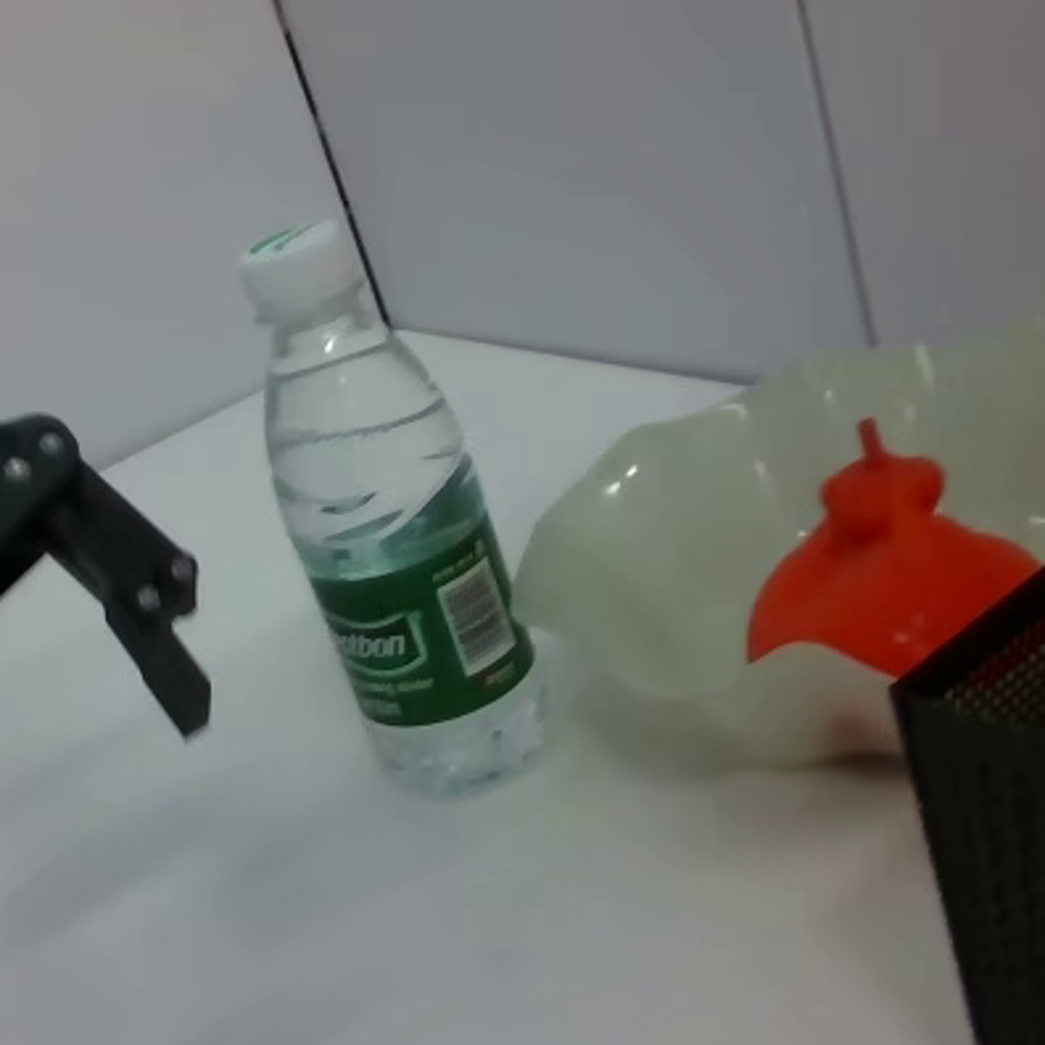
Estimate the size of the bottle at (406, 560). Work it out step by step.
Real size ≈ 17.7 cm
Opposite edges: (276, 235), (493, 779)
Size in pixels = √((493 - 276)² + (779 - 235)²) = 586 px
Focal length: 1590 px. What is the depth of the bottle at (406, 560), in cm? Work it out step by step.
Depth = focal length × real size / size in pixels = 1590 × 17.7 / 586 = 48.0 cm
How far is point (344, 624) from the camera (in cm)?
48.2
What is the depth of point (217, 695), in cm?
62.0
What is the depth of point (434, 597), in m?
0.47
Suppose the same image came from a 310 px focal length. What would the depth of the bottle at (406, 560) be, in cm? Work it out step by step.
Depth = focal length × real size / size in pixels = 310 × 17.7 / 586 = 9.4 cm
